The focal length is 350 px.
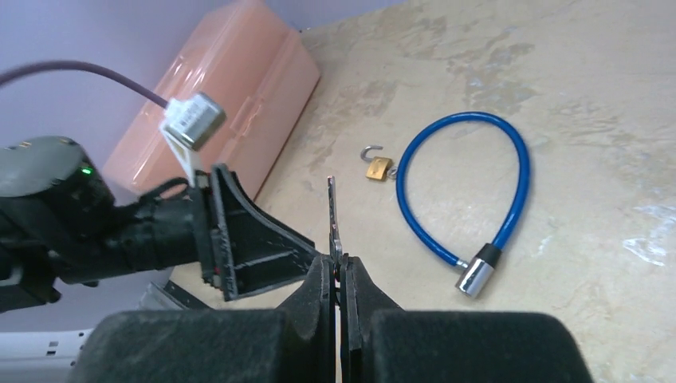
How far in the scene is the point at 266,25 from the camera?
2.042ft

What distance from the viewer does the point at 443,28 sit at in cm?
60.8

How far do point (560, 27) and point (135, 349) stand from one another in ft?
1.963

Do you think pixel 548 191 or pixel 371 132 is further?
pixel 371 132

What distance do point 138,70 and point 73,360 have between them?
531 mm

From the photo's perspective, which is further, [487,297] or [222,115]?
[487,297]

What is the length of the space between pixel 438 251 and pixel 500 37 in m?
0.354

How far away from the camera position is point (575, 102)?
41.4cm

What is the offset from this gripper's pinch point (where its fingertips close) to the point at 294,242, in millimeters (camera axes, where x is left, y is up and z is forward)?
(38, -11, 129)

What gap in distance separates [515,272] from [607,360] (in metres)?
0.104

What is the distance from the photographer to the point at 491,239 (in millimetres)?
395

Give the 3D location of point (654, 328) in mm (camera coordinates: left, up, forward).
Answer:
(-260, -110, 286)

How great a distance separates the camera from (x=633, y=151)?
35.4cm

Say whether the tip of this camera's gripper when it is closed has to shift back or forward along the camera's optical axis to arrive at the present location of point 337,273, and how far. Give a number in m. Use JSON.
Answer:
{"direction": "back", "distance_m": 0.026}

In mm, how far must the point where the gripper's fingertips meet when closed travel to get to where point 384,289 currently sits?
313

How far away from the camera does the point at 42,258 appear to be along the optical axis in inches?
10.20

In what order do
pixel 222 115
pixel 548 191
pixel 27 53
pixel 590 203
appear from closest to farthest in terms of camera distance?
pixel 222 115 → pixel 590 203 → pixel 548 191 → pixel 27 53

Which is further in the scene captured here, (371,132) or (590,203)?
(371,132)

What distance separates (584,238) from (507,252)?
0.243 ft

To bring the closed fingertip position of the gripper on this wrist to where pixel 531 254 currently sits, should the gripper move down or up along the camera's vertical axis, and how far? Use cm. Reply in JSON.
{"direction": "down", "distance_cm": 3.5}

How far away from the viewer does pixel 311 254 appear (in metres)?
0.279

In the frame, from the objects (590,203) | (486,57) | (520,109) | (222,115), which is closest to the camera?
(222,115)

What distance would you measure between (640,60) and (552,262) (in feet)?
0.859

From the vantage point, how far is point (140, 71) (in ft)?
2.247

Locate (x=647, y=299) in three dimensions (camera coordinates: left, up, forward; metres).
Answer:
(-0.263, -0.090, 0.296)

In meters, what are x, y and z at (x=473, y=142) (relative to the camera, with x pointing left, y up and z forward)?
(-0.175, 0.073, 0.467)

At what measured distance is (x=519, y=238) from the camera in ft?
1.241
